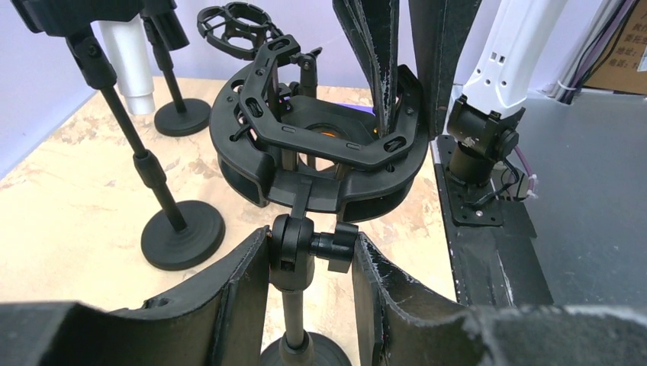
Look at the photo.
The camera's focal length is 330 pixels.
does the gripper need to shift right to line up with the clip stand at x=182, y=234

No

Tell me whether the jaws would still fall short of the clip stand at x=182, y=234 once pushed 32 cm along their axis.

No

